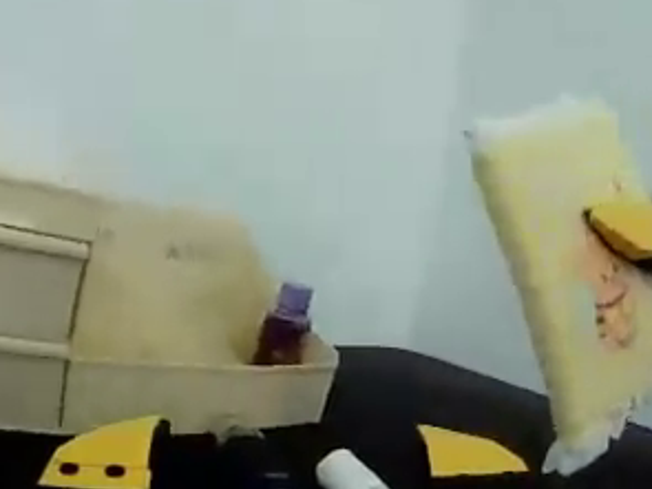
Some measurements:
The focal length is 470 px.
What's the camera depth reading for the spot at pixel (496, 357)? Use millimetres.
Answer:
689 millimetres
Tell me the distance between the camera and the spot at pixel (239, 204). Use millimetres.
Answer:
539 millimetres
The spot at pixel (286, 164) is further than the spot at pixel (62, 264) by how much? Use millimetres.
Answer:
352 millimetres
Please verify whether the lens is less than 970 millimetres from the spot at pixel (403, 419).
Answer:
yes
